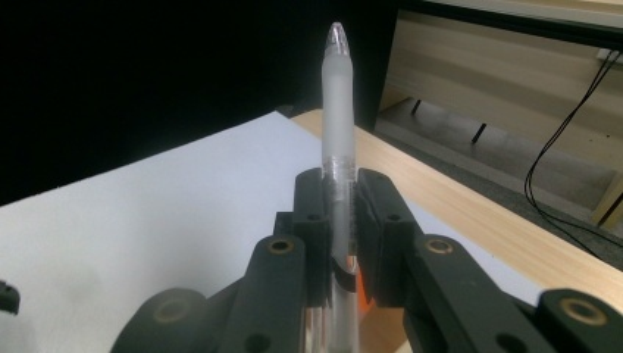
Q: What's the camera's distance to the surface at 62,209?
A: The distance between the lens and the surface at 62,209 is 378 mm.
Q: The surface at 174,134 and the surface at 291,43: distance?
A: distance from the surface at 174,134 to the surface at 291,43 is roughly 406 mm
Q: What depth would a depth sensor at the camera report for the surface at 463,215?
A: From the viewpoint of this photo, the surface at 463,215 is 389 mm away.
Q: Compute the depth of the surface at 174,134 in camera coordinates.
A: The distance from the camera to the surface at 174,134 is 765 mm.
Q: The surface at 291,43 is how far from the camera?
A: In this image, the depth of the surface at 291,43 is roughly 892 mm.
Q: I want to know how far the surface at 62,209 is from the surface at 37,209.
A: The real-world distance between the surface at 62,209 and the surface at 37,209 is approximately 30 mm.
